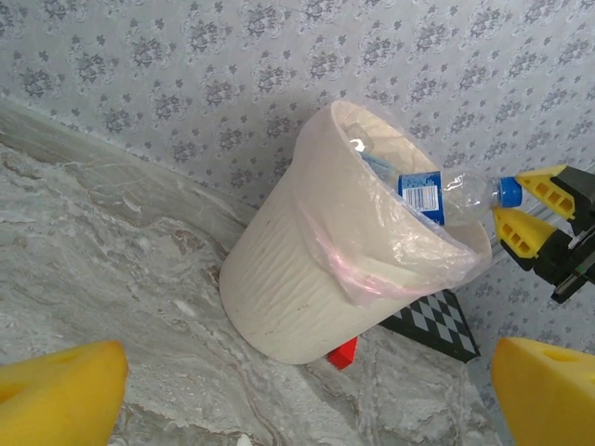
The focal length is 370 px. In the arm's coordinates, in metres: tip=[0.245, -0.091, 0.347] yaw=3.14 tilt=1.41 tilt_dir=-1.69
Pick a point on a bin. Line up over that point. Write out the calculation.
Bin: pixel (288, 288)
Going straight down, the gripper lands: below the image
Error right in the image ≈ 0.126 m
Error up in the image ≈ 0.247 m
Image right, in the arm's axes = (cos(yaw), sin(yaw)) = (cos(3.14), sin(3.14)) = (-1.000, 0.002)
Image up, in the arm's axes = (-sin(yaw), cos(yaw)) = (-0.002, -1.000)
Move = error right × image right + error up × image up = 0.126 × (-1.000, 0.002) + 0.247 × (-0.002, -1.000) = (-0.126, -0.247) m
New position = tip + move = (0.245, -0.091) + (-0.126, -0.247) = (0.119, -0.338) m
Length of the move = √((-0.126)² + (-0.247)²) = 0.277 m
Lined up already (within 0.02 m)? 0.277 ≥ 0.02, so no
